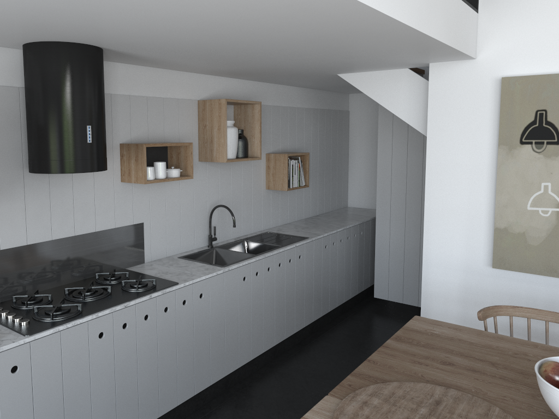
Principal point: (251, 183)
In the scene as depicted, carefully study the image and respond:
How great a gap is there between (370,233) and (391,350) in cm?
328

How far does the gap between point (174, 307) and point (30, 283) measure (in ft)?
2.77

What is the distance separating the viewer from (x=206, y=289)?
3.17m

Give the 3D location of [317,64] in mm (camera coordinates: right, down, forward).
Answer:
(459, -828, 3355)

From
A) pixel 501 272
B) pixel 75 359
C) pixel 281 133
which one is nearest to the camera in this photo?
pixel 75 359

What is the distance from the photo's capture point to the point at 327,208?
565 centimetres

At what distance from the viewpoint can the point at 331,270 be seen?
15.0 feet

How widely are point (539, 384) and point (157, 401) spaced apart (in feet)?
6.93

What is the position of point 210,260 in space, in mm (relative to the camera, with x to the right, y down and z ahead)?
(-323, 615, 3858)

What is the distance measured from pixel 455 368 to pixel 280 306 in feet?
6.90

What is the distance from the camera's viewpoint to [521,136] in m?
2.97

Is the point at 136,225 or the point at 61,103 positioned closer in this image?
the point at 61,103

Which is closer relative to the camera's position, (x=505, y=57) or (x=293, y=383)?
(x=505, y=57)

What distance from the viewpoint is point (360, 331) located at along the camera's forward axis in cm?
443

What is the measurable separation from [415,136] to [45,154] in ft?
11.1

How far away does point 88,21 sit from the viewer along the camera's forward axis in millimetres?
2025

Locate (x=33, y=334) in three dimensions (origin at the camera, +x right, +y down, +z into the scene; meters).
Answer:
(-1.02, 0.70, 2.25)

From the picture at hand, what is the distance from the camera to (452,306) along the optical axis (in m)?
3.36

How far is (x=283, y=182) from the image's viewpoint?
14.8ft

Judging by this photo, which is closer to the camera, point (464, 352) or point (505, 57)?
point (464, 352)

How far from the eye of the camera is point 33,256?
2.81 m

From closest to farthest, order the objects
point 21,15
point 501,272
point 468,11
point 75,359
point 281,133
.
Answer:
point 21,15, point 75,359, point 468,11, point 501,272, point 281,133

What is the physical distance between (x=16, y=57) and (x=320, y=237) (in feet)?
9.28
